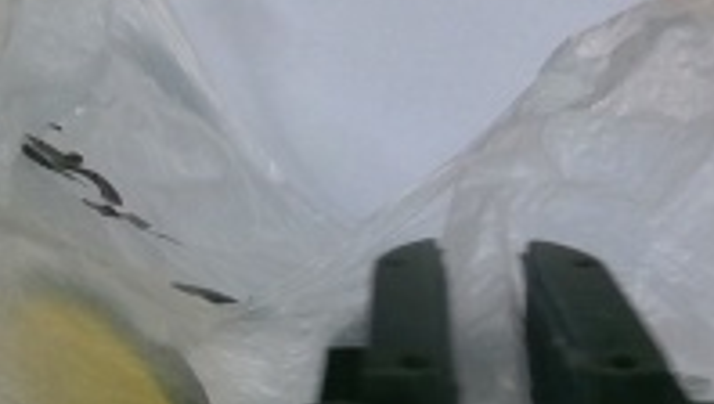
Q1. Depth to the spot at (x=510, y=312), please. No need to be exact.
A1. Roughly 11 cm.

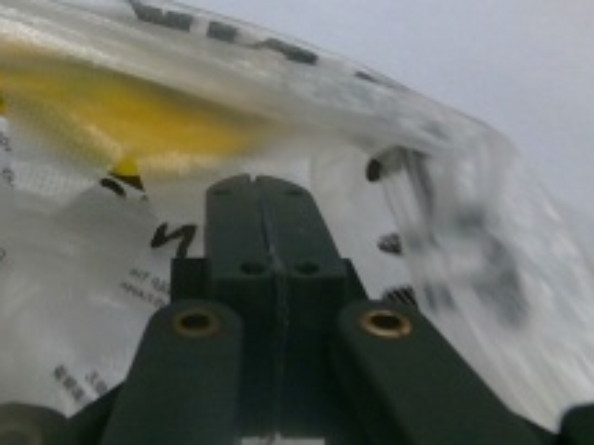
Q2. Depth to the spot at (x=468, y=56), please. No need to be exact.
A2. Roughly 22 cm.

